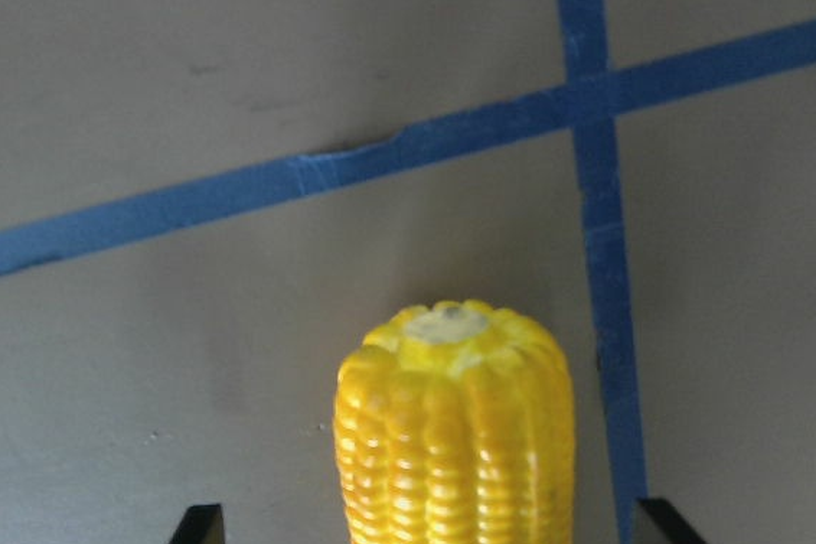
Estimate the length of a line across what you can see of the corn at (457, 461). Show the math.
Actual span: about 4.8 cm
Endpoints: (336, 461), (573, 461)
Span in pixels = 573 - 336 = 237 px
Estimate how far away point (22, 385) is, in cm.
15.7
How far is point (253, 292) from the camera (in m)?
0.15
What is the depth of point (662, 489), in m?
0.19
